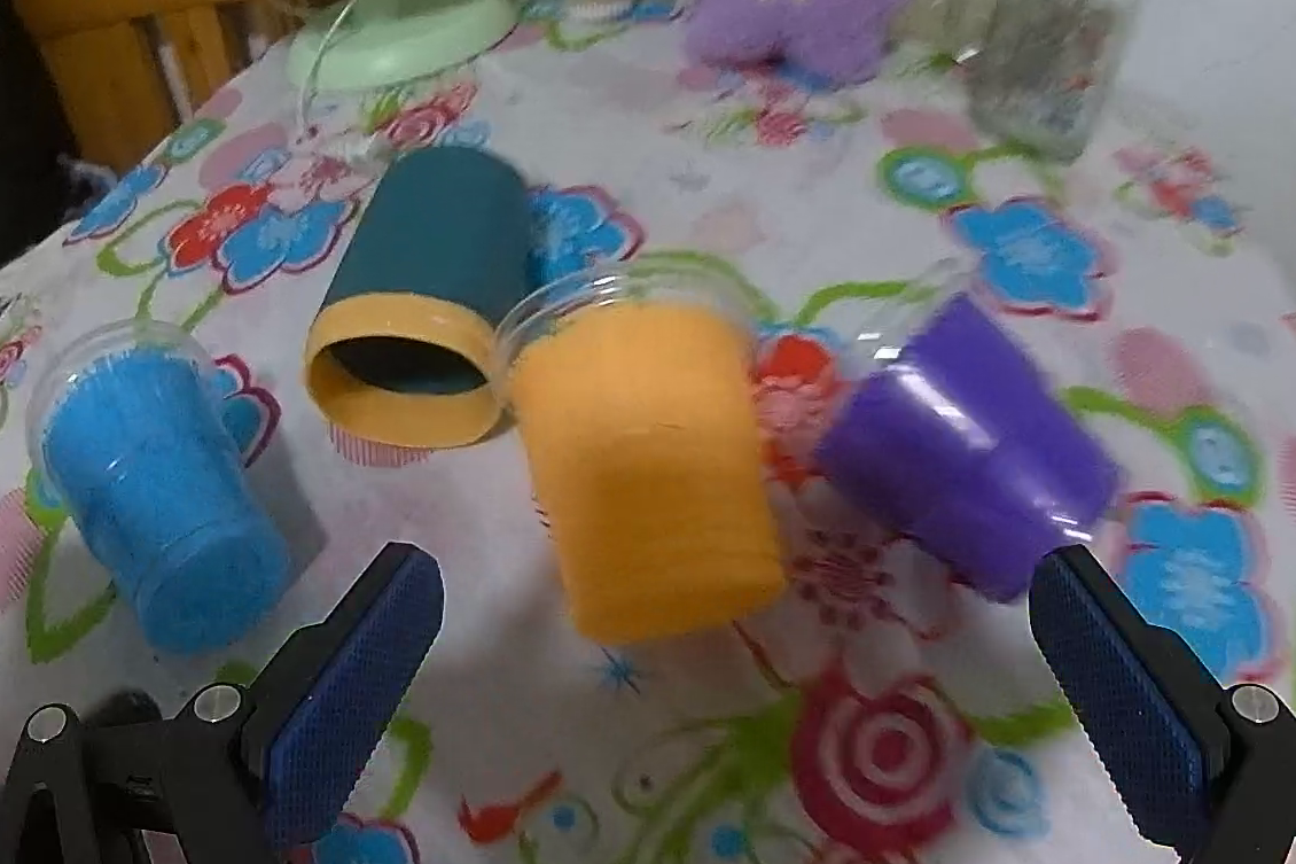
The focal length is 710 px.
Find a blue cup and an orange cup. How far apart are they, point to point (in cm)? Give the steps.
Blue cup: at (163, 495), depth: about 13.8 cm
Orange cup: at (645, 460), depth: about 15.9 cm
Offset in the image plane: about 13.1 cm
Depth offset = 15.9 - 13.8 = 2.1 cm
Distance = sqrt(offset in the image plane^2 + depth offset^2) = sqrt(13.1^2 + 2.1^2) = 13.3 cm
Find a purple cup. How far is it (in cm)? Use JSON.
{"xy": [972, 449], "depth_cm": 17.1}
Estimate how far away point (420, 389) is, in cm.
23.0
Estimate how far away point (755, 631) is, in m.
0.187
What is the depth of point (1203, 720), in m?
0.061
